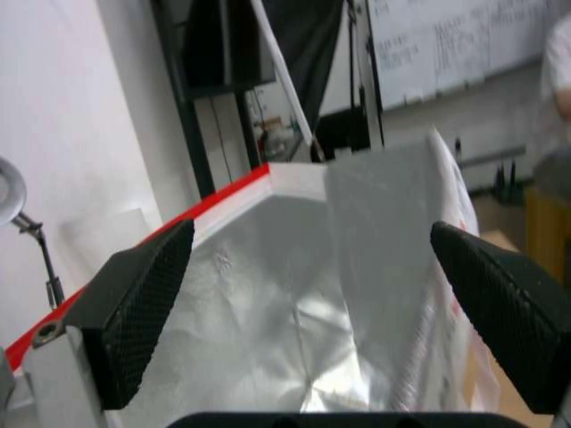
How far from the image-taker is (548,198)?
1427 mm

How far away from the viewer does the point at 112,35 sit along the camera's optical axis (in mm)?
717

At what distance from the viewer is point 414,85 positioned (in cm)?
219.4

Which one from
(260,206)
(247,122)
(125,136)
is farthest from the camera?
(247,122)

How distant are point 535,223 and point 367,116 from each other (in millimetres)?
1307

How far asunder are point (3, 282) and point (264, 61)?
113.2 cm

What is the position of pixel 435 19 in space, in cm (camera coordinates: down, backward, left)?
(-105.7, -204.2, -106.5)

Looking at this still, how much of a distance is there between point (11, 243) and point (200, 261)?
103.5 centimetres

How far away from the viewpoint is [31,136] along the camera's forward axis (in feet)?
2.64

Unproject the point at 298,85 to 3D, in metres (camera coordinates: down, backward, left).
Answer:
(-0.385, -1.132, -0.048)

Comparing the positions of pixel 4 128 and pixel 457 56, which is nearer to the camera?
pixel 4 128

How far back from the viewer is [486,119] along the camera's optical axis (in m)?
2.38

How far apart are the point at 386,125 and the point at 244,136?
63.44 inches

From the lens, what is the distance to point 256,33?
1.13 m

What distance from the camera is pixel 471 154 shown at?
2475mm

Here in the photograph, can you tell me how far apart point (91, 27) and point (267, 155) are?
1.09 metres

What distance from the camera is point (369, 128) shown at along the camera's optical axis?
2.48 metres

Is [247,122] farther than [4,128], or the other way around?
[247,122]

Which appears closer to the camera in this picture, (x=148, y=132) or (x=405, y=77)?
(x=148, y=132)

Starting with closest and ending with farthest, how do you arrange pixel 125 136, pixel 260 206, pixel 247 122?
pixel 260 206
pixel 125 136
pixel 247 122

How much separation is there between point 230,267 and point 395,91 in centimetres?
225.2

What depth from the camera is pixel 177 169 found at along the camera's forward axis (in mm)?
902

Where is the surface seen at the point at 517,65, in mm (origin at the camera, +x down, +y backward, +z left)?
(-830, -2080, -1690)
